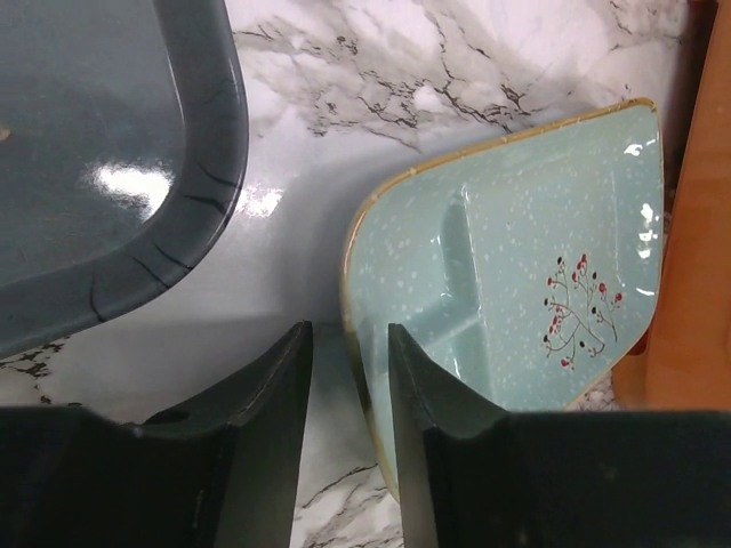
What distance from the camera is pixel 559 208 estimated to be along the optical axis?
0.723 feet

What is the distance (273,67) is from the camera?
0.132 m

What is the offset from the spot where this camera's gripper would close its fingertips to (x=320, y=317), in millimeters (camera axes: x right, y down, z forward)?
(-10, -5, 7)

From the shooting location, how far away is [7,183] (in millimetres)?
96

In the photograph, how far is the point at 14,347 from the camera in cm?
8.9

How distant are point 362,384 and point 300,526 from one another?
66 millimetres

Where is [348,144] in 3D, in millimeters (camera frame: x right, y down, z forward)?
(-7, -46, 152)

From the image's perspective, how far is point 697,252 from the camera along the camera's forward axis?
0.876 feet

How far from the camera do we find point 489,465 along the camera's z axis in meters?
0.036

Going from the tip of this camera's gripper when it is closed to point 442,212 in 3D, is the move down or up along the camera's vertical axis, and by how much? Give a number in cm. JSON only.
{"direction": "up", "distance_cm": 4.4}

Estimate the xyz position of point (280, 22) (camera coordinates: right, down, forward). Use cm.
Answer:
(-2.6, -7.6, 13.1)

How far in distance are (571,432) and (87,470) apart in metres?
0.039

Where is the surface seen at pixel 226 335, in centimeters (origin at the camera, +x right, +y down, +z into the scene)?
(-4.4, 1.7, 13.7)

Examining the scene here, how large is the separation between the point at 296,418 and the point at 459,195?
10.4 centimetres

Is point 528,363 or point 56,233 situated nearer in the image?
point 56,233

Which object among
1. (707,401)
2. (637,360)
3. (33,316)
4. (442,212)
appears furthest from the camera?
(637,360)

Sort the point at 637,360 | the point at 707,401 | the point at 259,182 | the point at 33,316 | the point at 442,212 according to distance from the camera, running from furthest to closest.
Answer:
the point at 637,360 > the point at 707,401 > the point at 442,212 > the point at 259,182 > the point at 33,316

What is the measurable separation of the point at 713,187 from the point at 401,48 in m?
0.220

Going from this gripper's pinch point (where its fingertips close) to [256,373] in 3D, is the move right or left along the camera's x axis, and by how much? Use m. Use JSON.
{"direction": "left", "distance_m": 0.019}

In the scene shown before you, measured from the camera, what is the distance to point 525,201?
203 mm

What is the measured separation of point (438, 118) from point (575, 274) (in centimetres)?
12.3

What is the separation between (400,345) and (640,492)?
3.66 inches

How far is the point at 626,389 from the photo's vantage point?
306 mm

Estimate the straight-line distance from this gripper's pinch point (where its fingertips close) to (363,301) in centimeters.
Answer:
1.3

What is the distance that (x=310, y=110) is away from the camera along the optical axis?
0.464ft

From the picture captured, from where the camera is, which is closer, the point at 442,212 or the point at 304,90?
the point at 304,90

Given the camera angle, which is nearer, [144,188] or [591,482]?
[591,482]
